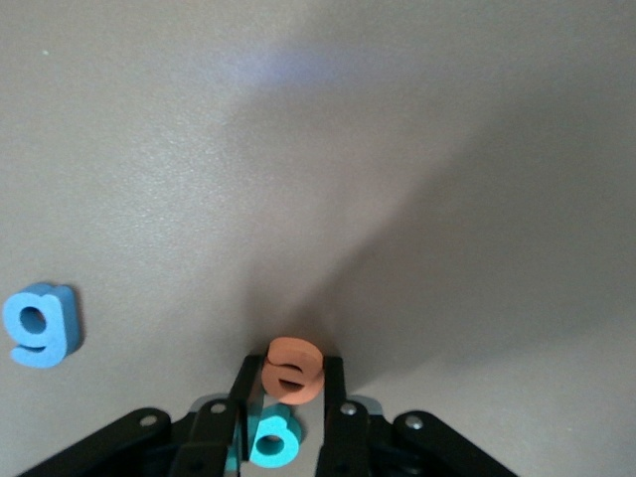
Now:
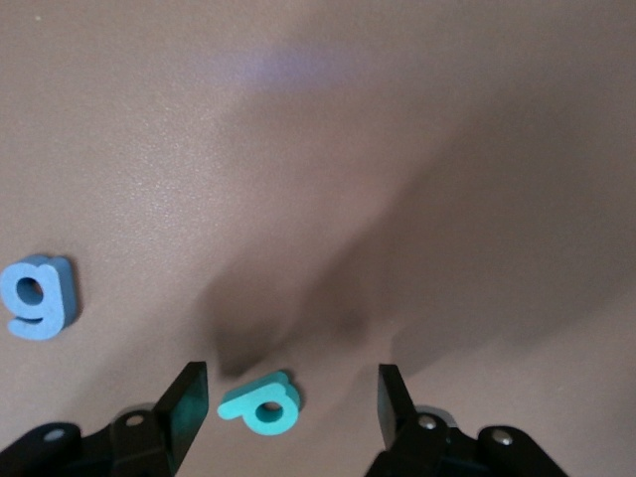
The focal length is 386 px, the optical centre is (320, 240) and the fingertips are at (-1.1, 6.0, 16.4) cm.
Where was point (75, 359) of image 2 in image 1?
[77, 385]
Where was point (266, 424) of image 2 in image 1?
[266, 457]
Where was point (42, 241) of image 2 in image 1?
[46, 270]
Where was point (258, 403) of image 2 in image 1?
[260, 436]
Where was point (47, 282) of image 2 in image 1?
[50, 312]
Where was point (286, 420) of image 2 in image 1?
[287, 453]
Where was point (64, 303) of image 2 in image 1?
[66, 332]
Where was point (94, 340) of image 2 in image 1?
[96, 367]
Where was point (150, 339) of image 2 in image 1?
[152, 366]
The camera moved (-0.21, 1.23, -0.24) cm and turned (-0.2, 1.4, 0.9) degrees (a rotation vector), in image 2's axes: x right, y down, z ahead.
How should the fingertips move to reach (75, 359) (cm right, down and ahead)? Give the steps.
Match in image 1: (77, 385)
Lens distortion: small
Corrected for the turn = (77, 385) rotated by (0.2, -1.4, -0.9) degrees = (66, 390)
Disparity in y = 390 - 359 = 31 px
Pixels from centre = 390 - 240 = 150 px
Depth = (focal length * move down - pixels from centre * move ahead) / disparity = (386 * 1.23 - 150 * (-0.24)) / 31 = (474.78 - (-36)) / 31 = 510.78 / 31 = 16.5 cm
Right of the camera ~ -10.6 cm
Down from the camera ~ 5.2 cm
Offset = (right, down, depth) - fingertips = (-10.6, 5.2, 16.5) - (-1.1, 6.0, 16.4) = (-9.5, -0.8, 0.1) cm
Between the fingers? no
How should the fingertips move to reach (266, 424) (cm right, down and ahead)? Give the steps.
Match in image 1: (266, 457)
Lens distortion: small
Corrected for the turn = (266, 457) rotated by (0.2, -1.4, -0.9) degrees = (260, 457)
Disparity in y = 457 - 424 = 33 px
Pixels from centre = 457 - 240 = 217 px
Depth = (focal length * move down - pixels from centre * move ahead) / disparity = (386 * 1.23 - 217 * (-0.24)) / 33 = (474.78 - (-52.08)) / 33 = 526.86 / 33 = 16.0 cm
Right of the camera = (x - centre x) * depth / focal length = (266 - 320) * 16.0 / 386 = -2.2 cm
Down from the camera = (y - centre y) * depth / focal length = (424 - 240) * 16.0 / 386 = 7.6 cm
Offset = (right, down, depth) - fingertips = (-2.2, 7.6, 16.0) - (-1.1, 6.0, 16.4) = (-1.1, 1.6, -0.4) cm
Between the fingers? maybe
